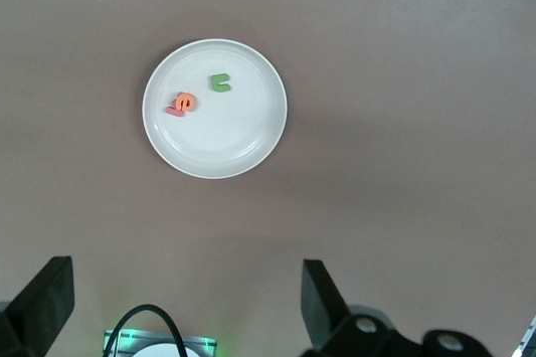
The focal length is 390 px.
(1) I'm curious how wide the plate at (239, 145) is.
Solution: 19.8 centimeters
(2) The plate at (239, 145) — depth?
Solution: 57.1 centimeters
